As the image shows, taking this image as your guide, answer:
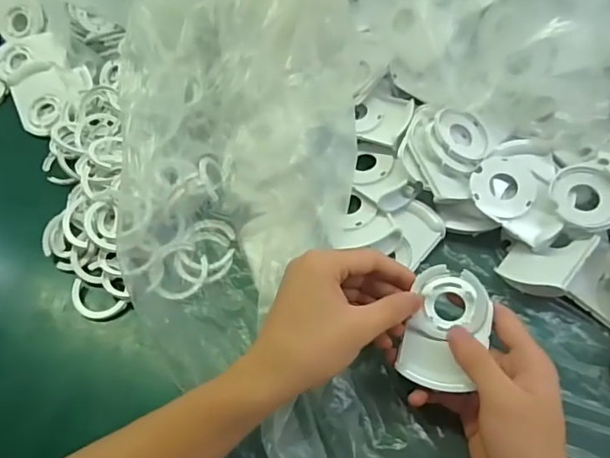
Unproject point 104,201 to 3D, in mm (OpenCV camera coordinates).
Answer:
(-176, -24, 440)

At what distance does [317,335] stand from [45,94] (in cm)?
43.3

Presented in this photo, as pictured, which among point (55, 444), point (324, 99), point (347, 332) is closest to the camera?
point (347, 332)

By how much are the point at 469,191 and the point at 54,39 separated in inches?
18.88

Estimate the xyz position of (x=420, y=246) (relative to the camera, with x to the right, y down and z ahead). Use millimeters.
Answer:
(99, 15, 433)

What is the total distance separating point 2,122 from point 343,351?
48.4 cm

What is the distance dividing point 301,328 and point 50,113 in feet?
1.344

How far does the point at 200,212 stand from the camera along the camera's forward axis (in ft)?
1.475

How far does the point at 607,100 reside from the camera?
1.503 feet

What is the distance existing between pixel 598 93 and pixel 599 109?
1.6cm

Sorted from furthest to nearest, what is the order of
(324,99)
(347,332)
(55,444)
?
(324,99), (55,444), (347,332)

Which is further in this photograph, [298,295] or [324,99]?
[324,99]

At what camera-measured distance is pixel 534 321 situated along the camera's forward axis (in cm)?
39.8

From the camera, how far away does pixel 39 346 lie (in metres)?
0.418

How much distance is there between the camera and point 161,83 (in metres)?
0.453

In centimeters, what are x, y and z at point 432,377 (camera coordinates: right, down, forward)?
(8.6, 10.0, 34.1)

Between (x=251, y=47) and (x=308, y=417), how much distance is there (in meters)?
0.312

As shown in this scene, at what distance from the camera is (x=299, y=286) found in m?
0.316

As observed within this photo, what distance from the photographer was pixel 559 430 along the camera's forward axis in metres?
0.298

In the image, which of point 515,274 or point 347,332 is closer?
point 347,332

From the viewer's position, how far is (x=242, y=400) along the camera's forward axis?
0.296 meters

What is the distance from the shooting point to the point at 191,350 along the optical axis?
38.5cm
